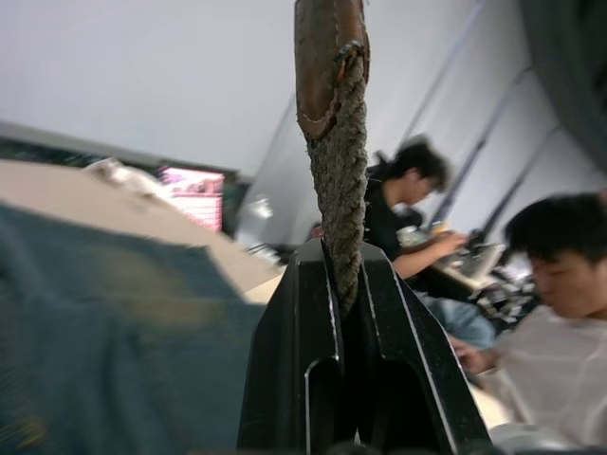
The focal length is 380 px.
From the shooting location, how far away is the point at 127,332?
315mm

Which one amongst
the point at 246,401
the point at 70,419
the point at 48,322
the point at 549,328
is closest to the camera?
the point at 246,401

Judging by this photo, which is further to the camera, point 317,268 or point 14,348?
point 14,348

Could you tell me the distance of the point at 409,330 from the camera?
6.3 centimetres

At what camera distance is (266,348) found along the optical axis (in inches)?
2.44

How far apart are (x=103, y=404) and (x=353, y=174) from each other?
0.26 meters

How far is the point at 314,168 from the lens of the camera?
0.270ft

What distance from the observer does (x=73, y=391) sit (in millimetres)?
238

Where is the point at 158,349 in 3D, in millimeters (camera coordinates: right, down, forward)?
(-123, 104, 315)

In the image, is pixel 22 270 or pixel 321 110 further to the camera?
pixel 22 270

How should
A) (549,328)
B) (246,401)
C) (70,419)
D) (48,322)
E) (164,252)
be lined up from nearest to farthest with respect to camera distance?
(246,401)
(70,419)
(48,322)
(164,252)
(549,328)

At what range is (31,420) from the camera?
209mm

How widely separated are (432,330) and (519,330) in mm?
993

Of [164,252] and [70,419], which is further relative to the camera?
[164,252]

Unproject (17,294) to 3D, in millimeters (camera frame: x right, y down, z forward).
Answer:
(-215, 51, 276)

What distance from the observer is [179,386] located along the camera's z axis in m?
0.29

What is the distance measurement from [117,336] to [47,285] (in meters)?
0.07

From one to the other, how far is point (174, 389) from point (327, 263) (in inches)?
10.44

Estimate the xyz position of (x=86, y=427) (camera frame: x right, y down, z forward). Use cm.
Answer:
(-13.0, 12.1, 22.1)

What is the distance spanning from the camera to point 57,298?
0.30 meters

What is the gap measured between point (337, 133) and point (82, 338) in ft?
0.95

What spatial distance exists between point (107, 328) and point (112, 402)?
7.7 cm

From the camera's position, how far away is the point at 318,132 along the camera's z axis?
78 mm
